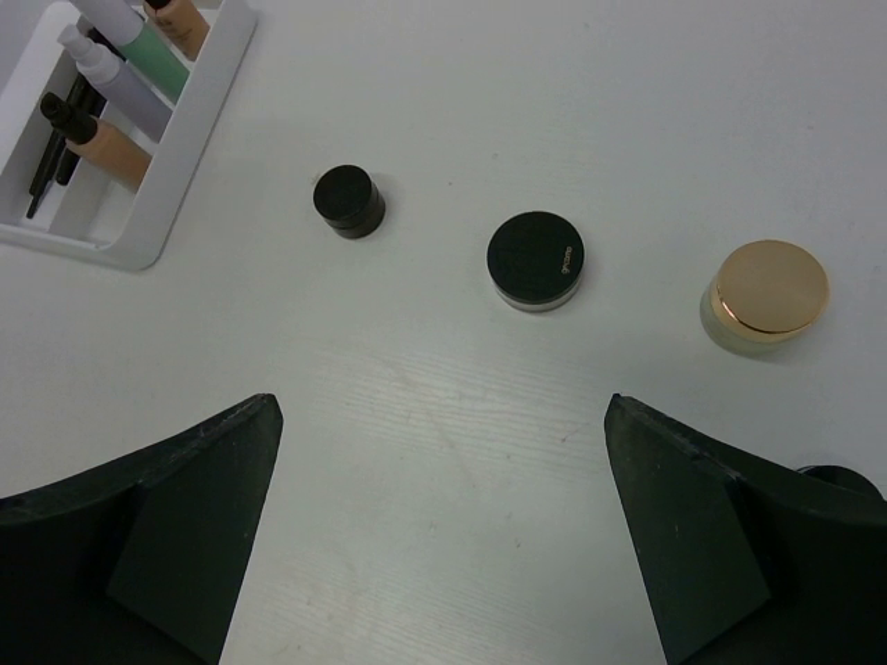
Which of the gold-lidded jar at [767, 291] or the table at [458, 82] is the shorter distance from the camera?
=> the gold-lidded jar
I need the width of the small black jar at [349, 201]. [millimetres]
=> 43 millimetres
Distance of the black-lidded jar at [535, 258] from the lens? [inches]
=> 13.6 inches
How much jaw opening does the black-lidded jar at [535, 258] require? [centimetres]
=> 6.1 centimetres
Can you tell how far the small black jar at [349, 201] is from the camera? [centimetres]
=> 38.4 centimetres
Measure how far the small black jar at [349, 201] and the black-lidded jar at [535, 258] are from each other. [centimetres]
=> 13.7 centimetres
